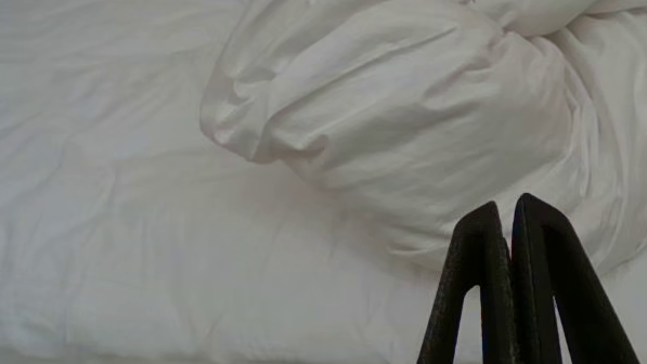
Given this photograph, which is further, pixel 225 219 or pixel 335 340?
pixel 225 219

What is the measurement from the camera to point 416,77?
36.0 centimetres

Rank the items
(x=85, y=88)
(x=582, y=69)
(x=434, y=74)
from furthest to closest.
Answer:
1. (x=85, y=88)
2. (x=582, y=69)
3. (x=434, y=74)

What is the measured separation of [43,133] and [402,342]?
37.2cm

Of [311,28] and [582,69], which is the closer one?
[311,28]

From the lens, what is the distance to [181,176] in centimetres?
57.3

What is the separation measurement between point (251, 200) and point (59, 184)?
0.16 meters

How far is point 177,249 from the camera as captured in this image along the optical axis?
519 mm

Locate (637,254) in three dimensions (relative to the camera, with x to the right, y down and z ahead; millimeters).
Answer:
(200, 45, 426)

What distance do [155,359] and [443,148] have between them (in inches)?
10.00

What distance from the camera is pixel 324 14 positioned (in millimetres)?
375

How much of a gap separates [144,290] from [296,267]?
0.11 m

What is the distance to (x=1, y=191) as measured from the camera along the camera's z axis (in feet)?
1.95

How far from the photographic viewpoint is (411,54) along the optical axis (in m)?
0.36

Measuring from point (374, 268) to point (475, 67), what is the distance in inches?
6.36

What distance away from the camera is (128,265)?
0.52 m

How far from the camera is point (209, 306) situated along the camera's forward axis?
489mm

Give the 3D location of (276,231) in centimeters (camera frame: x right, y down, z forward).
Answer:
(-3.1, 3.5, 50.9)

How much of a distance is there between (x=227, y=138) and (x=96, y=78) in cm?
36.6

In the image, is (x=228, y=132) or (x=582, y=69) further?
(x=582, y=69)

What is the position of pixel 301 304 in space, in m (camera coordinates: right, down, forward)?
(-0.013, 0.081, 0.470)

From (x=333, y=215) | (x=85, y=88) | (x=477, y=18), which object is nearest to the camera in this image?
(x=477, y=18)

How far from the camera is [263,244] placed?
503 mm
